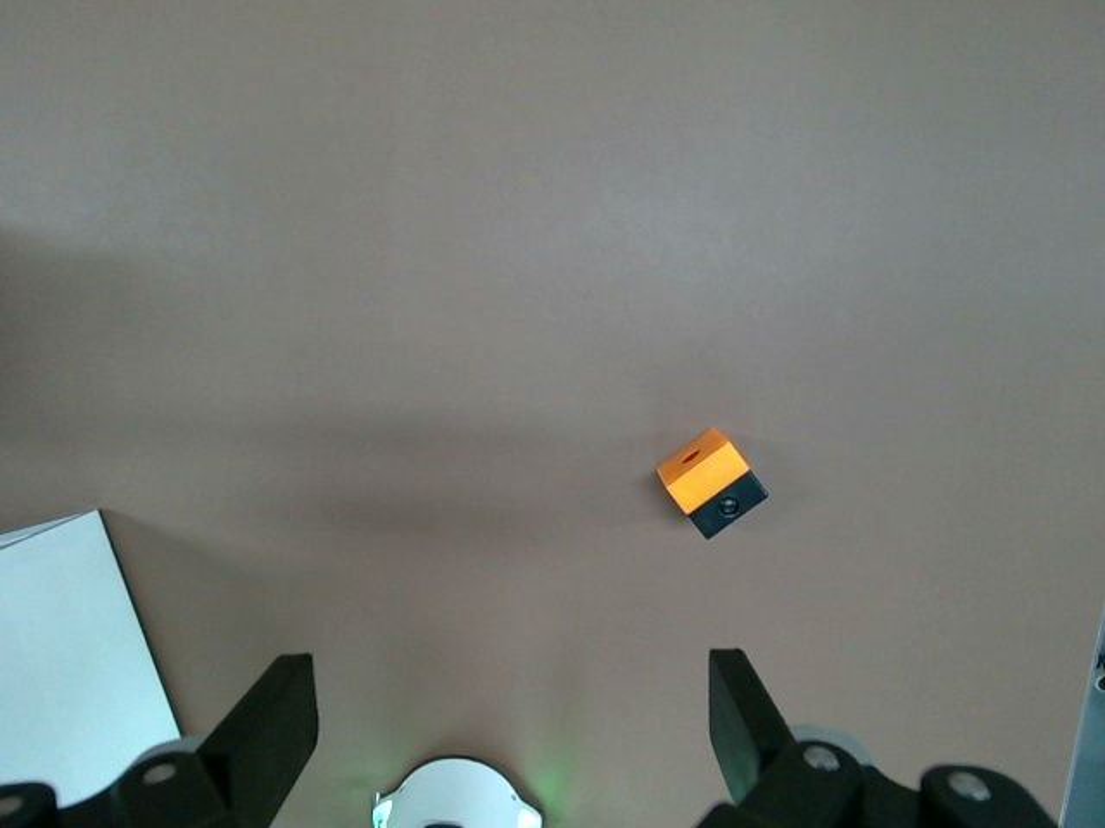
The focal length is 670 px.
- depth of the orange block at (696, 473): 61.3 cm
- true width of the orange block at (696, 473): 7.1 cm
